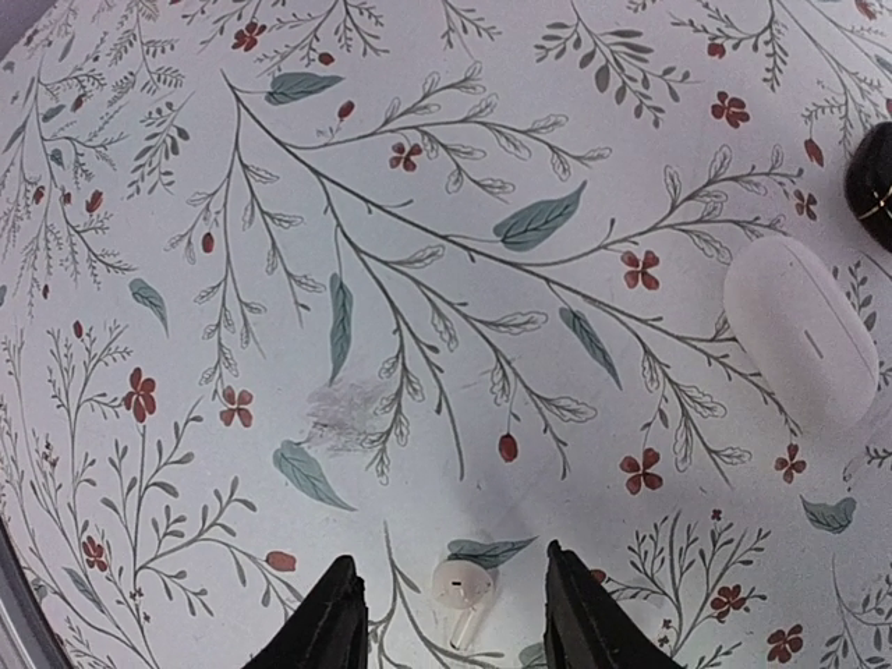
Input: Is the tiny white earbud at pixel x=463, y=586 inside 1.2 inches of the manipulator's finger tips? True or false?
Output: false
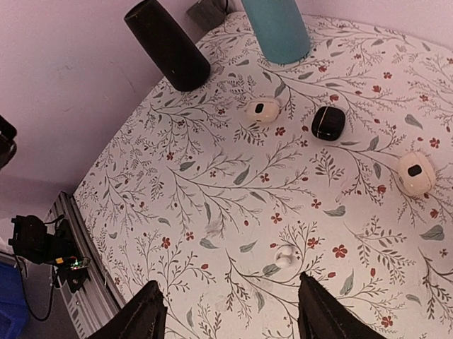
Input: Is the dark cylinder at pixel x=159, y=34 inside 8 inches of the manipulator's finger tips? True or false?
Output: false
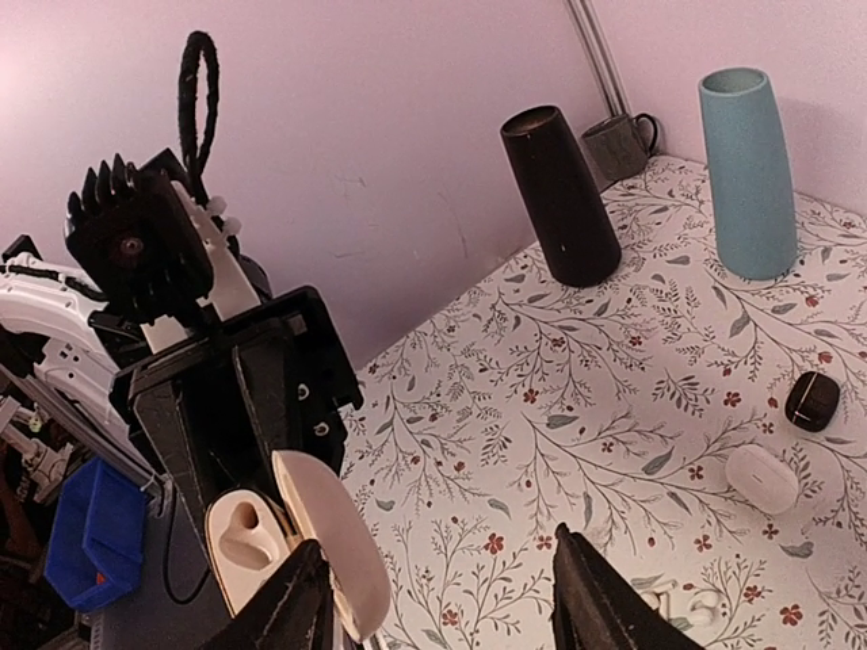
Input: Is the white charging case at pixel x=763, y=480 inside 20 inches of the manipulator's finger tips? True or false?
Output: true
